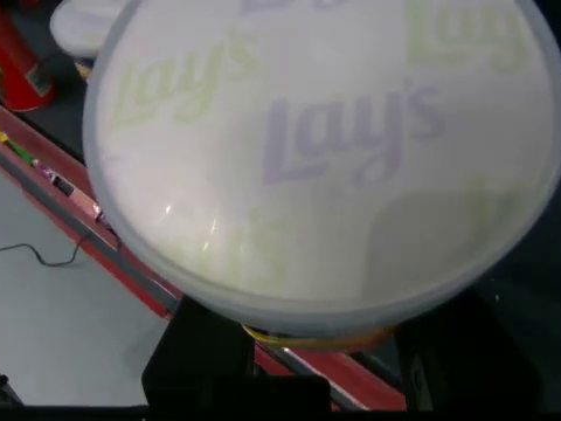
the camera and the surface at (56, 373) less than 520 millimeters apart? Reply YES or NO. Answer: NO
I'm wondering how far the surface at (74, 33) is from the surface at (37, 365). I need it in mm. Reply in plain English. Answer: My estimate is 1310 millimeters.
Tell me the distance from the viewpoint to the surface at (85, 371). I need it in mm. Reply in plain English. Answer: Maybe 1199 millimeters.
Is the surface at (19, 103) farther from the camera than the surface at (385, 400)? Reply YES or NO. Answer: YES
Who's farther from the camera here, the surface at (37, 365) or the surface at (74, 33)? Reply in plain English. Answer: That's the surface at (37, 365).
